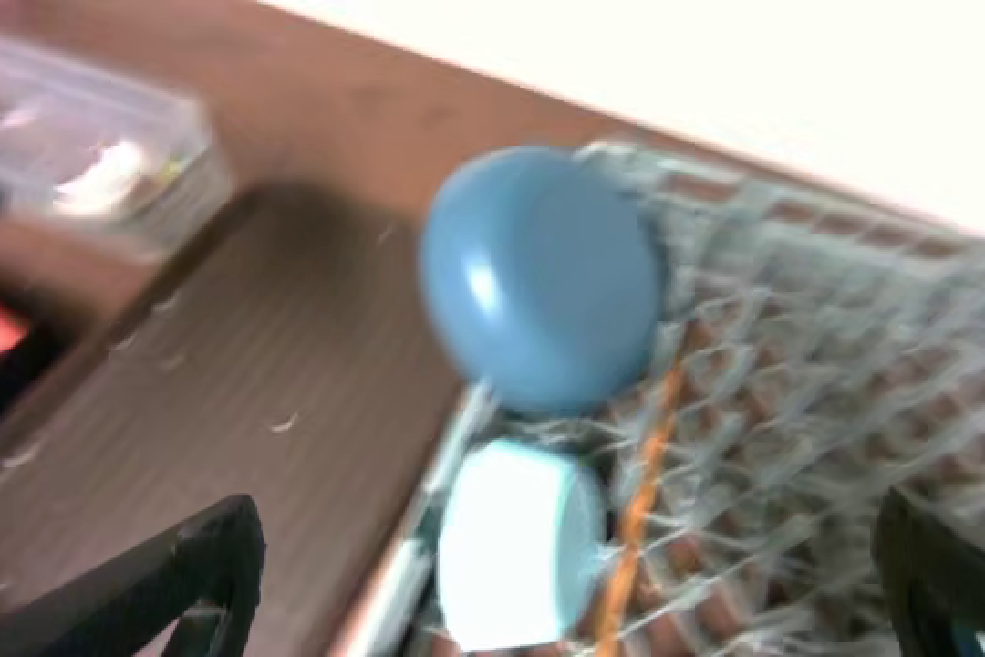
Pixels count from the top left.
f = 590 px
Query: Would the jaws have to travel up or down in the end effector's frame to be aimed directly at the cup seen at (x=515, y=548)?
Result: down
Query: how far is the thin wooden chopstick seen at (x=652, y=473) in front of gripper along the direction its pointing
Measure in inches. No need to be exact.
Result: 11
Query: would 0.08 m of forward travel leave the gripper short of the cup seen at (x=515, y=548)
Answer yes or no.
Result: Yes
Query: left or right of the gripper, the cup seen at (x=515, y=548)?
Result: left
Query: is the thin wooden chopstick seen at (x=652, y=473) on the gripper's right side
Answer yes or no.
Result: Yes
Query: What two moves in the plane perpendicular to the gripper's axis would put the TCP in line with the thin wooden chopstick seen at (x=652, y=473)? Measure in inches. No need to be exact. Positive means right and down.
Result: [2, 8]
